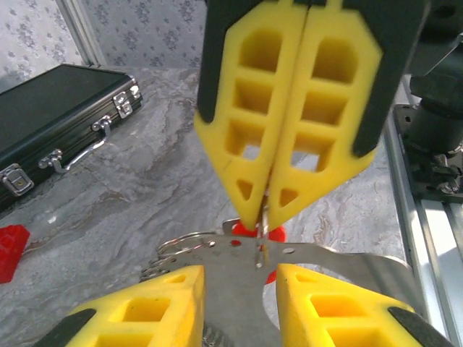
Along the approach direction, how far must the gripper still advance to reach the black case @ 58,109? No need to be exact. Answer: 352 millimeters
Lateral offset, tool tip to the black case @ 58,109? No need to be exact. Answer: left 272 millimeters
